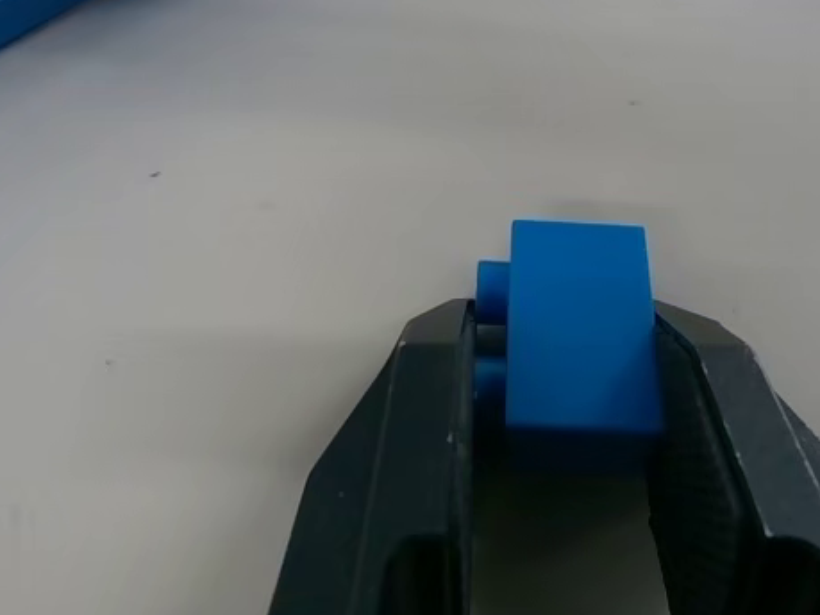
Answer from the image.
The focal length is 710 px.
Prompt: What's the range from the camera to the blue block? Roughly is fine. Spell it out.
Response: Eighty-three millimetres

Prompt: The blue block, length end to end? Roughly is fine. Spell it out.
Response: Thirty-one millimetres

Prompt: How wide is the blue block, so I know how far to open the claw? Roughly is fine. Spell it out.
Response: Seventeen millimetres

